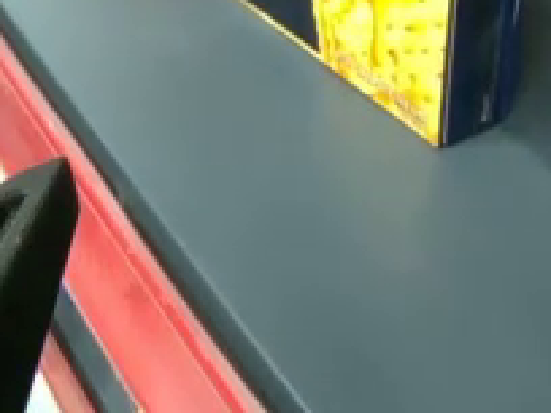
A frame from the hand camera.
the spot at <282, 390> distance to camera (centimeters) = 25.2
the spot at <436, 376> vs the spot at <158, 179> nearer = spot at <436, 376>
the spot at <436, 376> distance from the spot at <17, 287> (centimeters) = 17.1
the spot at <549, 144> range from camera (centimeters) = 32.5
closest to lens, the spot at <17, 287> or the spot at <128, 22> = spot at <17, 287>
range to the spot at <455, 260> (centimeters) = 28.4
